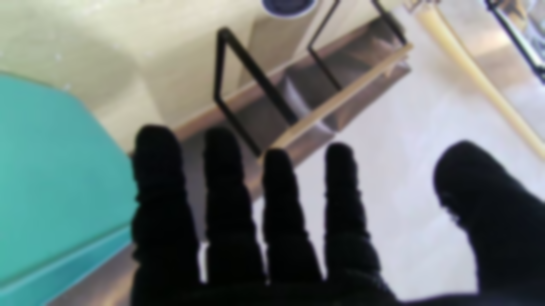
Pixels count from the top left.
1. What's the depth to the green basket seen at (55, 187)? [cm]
13.5 centimetres
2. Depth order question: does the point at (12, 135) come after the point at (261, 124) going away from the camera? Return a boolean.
false
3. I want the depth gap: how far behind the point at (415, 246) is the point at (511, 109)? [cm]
31.6 centimetres
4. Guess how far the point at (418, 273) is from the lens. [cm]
50.3 centimetres
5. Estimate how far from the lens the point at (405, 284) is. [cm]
48.7 centimetres
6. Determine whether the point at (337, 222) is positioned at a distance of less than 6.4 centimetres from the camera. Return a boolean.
false
